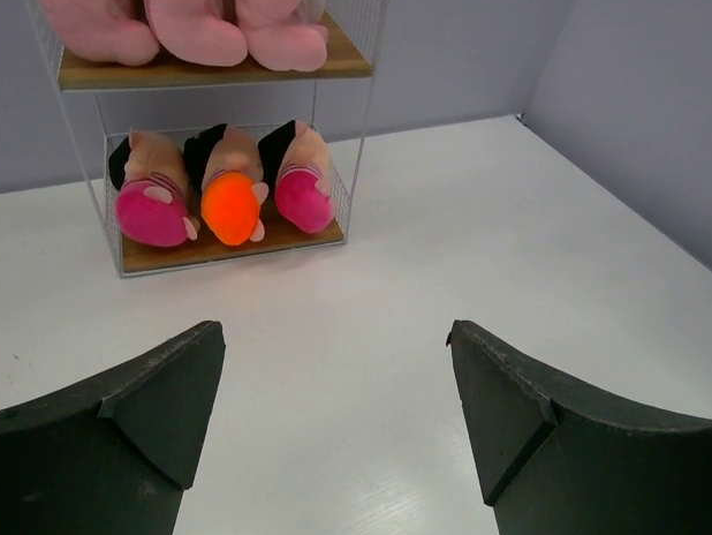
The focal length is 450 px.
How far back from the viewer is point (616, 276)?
0.688 metres

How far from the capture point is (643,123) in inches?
32.25

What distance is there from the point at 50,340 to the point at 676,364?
762 millimetres

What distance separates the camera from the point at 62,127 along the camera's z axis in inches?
23.96

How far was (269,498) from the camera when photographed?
0.407 m

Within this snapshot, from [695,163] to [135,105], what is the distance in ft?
2.948

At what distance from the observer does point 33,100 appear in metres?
0.573

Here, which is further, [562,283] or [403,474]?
[562,283]

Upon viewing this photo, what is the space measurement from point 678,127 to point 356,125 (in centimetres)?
55.7

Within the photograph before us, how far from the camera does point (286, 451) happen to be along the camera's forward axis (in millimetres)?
439

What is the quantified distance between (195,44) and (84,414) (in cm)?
39.0

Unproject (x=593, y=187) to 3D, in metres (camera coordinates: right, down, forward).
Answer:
(0.452, -0.152, 0.855)

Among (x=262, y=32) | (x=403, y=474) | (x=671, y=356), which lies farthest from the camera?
(x=671, y=356)

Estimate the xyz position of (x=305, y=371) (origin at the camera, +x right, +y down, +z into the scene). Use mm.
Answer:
(-56, 116, 501)

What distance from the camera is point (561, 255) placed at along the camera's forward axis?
703mm

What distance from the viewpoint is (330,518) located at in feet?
1.321

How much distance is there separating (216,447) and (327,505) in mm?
121

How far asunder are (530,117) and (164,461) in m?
1.104

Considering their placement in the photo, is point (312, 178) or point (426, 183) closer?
point (312, 178)

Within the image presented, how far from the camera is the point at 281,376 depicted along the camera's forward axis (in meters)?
0.494

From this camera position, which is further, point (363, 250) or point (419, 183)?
point (419, 183)

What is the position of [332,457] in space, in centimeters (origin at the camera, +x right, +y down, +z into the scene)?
(-2.3, 18.7, 44.1)

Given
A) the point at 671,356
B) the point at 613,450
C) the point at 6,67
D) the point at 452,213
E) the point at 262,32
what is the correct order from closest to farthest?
the point at 613,450, the point at 262,32, the point at 6,67, the point at 671,356, the point at 452,213
